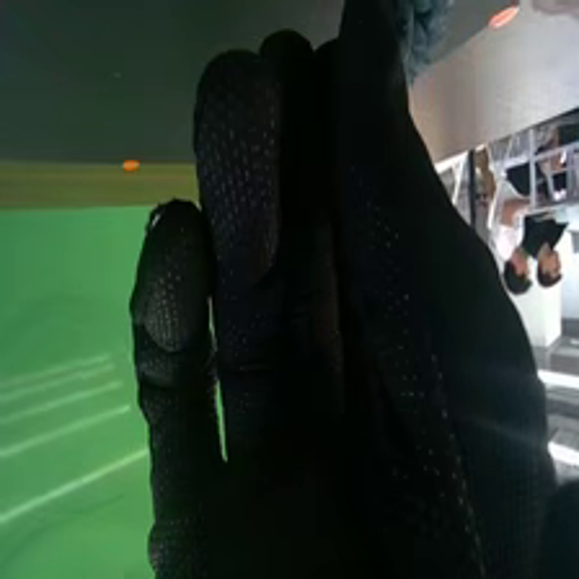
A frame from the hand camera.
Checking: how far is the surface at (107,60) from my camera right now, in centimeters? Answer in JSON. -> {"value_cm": 13.5}
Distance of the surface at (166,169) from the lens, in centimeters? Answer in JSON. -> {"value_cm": 26.0}
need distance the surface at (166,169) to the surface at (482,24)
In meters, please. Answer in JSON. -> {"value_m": 0.240}
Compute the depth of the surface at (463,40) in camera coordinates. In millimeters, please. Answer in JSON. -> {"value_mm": 168}
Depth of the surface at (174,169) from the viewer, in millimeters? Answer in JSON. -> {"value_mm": 263}
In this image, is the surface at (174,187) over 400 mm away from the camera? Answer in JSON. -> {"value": false}
